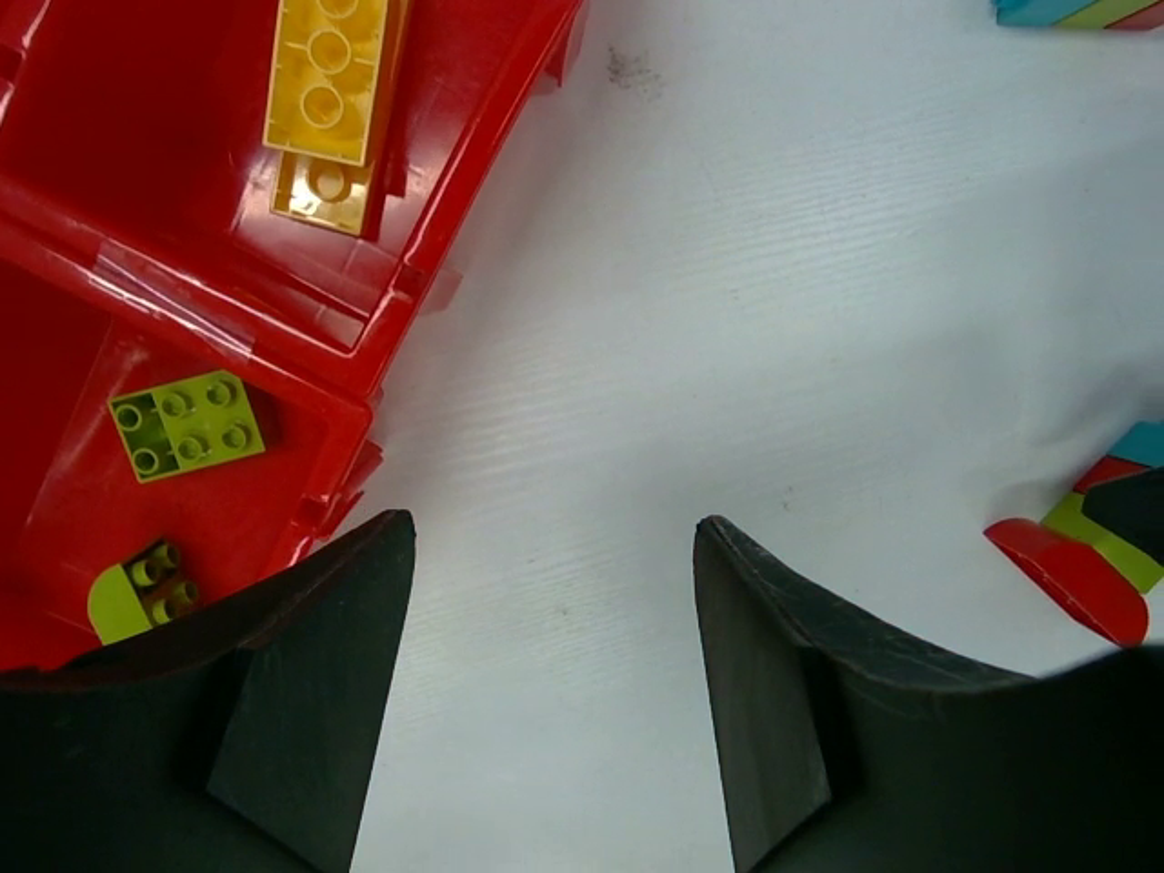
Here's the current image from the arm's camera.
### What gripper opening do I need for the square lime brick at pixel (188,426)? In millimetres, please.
around 30 mm

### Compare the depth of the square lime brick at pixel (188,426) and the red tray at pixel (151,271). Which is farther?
the square lime brick

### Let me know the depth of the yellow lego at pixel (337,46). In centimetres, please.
around 21 cm

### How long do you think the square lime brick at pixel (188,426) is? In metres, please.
around 0.05 m

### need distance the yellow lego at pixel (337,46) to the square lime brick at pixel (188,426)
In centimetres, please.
around 14 cm

